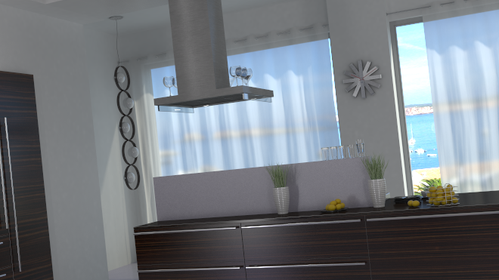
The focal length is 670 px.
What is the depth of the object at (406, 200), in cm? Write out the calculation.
Edges: (394, 200), (421, 199)
Real size ≈ 24.4 cm
Size in the image = √((421 − 394)² + (200 − 199)²) = 27 px
Depth = focal length × real size ÷ size in the image = 670 × 24.4 ÷ 27 = 605.5 cm
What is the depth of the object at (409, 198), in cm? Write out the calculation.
Edges: (393, 200), (422, 197)
Real size ≈ 25.7 cm
Size in the image = √((422 − 393)² + (200 − 197)²) = 29 px
Depth = focal length × real size ÷ size in the image = 670 × 25.7 ÷ 29 = 593.8 cm
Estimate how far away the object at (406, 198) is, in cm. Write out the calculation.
Edges: (393, 200), (422, 197)
Real size ≈ 25.9 cm
Size in the image = √((422 − 393)² + (200 − 197)²) = 29 px
Depth = focal length × real size ÷ size in the image = 670 × 25.9 ÷ 29 = 598.4 cm
